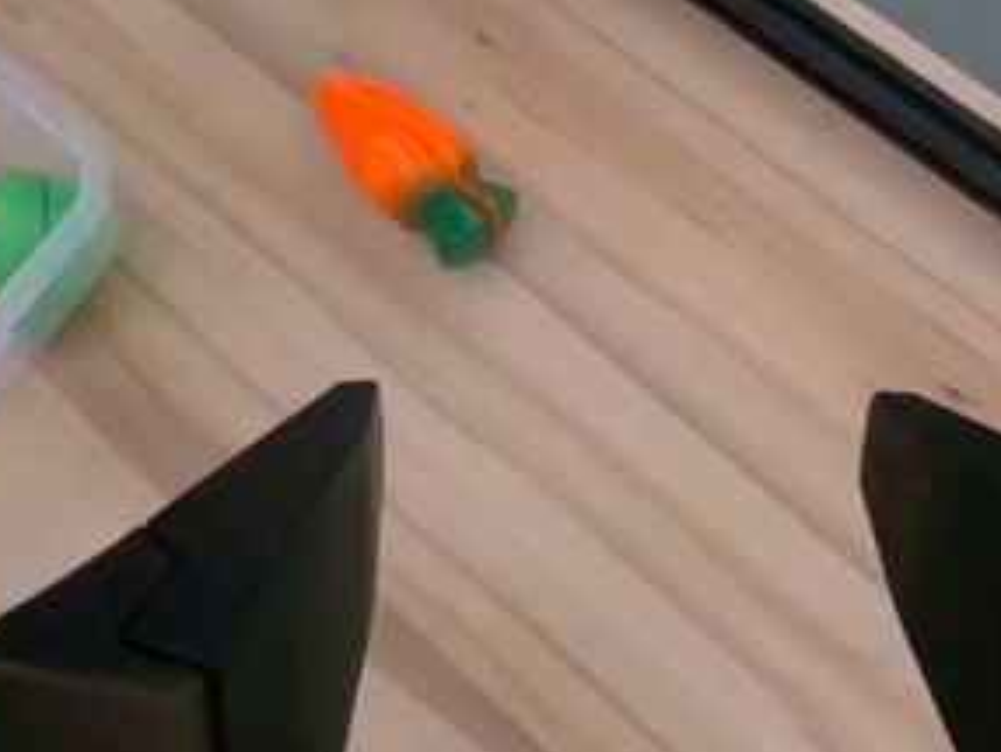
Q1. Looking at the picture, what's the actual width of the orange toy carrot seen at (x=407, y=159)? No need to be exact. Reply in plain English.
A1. About 4 cm.

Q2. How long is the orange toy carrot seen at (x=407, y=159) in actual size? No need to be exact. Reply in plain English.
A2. Roughly 9 cm.

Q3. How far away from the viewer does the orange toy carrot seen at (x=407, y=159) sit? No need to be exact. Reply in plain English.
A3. Roughly 41 cm.

